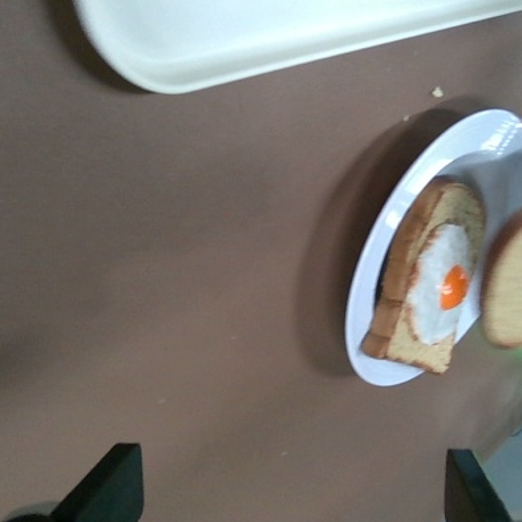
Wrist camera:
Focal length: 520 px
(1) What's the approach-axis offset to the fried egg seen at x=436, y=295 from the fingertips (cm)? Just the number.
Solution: 21
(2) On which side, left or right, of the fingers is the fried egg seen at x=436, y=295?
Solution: right
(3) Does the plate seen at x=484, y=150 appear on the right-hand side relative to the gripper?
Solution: Yes.
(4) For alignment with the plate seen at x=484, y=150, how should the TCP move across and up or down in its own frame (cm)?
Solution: 12 to the right, 14 up
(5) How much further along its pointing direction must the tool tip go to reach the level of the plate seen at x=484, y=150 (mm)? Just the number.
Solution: 208
